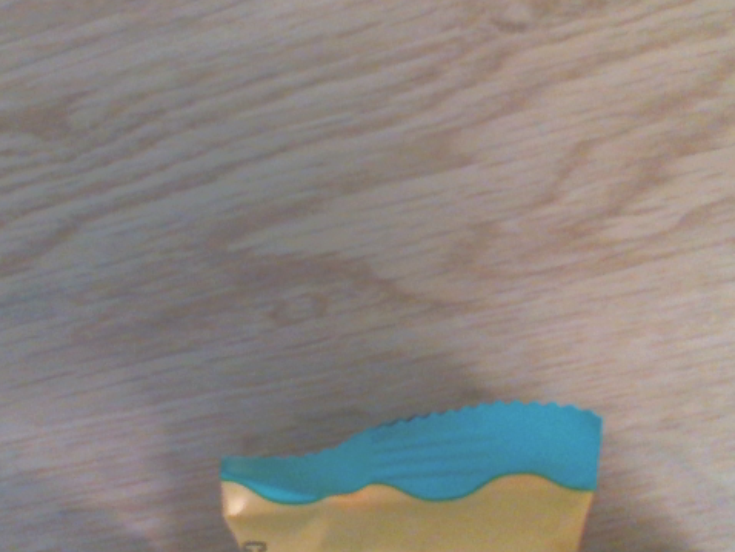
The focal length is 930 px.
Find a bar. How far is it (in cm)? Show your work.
Location: (412, 495)
Edges: (222, 482), (597, 482)
Size in pixels = 597 - 222 = 375 px
True size: about 5.3 cm
Depth = focal length * true size / size in pixels = 930 * 5.3 / 375 = 13.1 cm
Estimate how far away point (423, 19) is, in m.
0.153
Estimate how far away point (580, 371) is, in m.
0.148
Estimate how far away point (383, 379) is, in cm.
14.9
